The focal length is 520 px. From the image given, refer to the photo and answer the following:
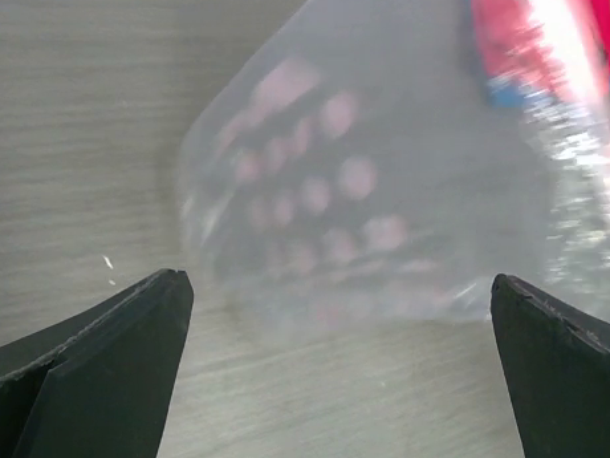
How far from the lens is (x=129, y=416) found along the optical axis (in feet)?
0.372

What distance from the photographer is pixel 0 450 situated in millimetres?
73

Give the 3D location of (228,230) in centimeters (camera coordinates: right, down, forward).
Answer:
(-7.0, 0.1, 49.1)

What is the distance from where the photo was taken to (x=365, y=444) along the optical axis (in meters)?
0.483

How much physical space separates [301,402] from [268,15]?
15.62 inches

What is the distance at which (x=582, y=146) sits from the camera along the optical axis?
0.213m

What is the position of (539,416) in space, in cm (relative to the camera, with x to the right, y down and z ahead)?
(5.1, 4.1, 11.1)

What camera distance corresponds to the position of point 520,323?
0.121m

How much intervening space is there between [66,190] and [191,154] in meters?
0.110

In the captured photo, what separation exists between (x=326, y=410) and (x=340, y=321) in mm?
82

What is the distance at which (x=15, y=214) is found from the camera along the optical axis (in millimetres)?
438

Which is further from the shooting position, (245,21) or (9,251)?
(245,21)

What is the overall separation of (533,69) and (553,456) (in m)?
0.164

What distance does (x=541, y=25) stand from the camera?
0.665 feet

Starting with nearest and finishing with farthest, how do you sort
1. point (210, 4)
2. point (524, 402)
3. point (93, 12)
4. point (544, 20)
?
point (524, 402)
point (544, 20)
point (93, 12)
point (210, 4)

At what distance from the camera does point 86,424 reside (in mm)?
95

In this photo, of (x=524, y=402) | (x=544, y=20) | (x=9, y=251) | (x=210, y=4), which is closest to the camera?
(x=524, y=402)

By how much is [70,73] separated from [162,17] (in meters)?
0.106

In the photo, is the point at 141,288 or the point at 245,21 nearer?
the point at 141,288

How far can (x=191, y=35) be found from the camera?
0.525 metres

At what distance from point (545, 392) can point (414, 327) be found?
0.430 metres

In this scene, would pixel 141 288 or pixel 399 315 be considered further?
pixel 399 315

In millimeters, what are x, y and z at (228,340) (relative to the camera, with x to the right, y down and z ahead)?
(-66, 98, 467)
